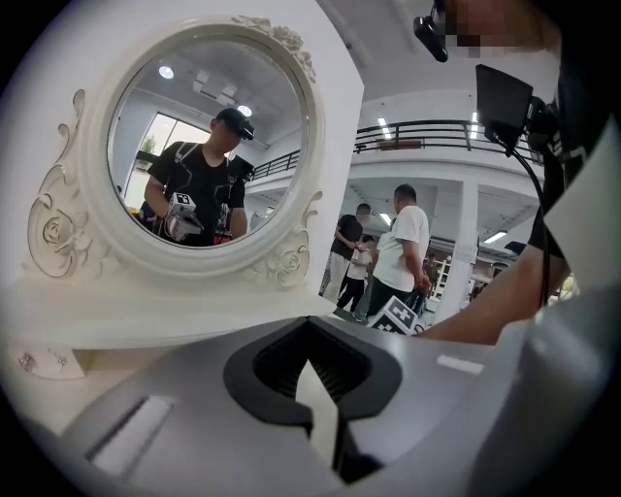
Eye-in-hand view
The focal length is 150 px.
Q: Range to point x=297, y=285?
a) 0.30 m b) 0.45 m c) 0.68 m d) 0.20 m
A: b
Q: How far back from the lens is point x=278, y=286?
a) 0.40 m b) 0.58 m
A: a
Q: Depth-wise, how much farther is point x=443, y=277 than point x=380, y=128?
a) 0.60 m b) 4.64 m c) 2.35 m d) 1.19 m
A: d
Q: the camera and point x=312, y=322 more than 0.076 m apart?
a) Yes b) No
A: a
Q: What's the depth of point x=420, y=129 in this frame?
a) 0.89 m b) 1.84 m c) 0.43 m d) 3.77 m
A: b
Q: What's the depth of point x=415, y=158 in this frame?
a) 1.72 m b) 5.74 m c) 3.14 m
A: a
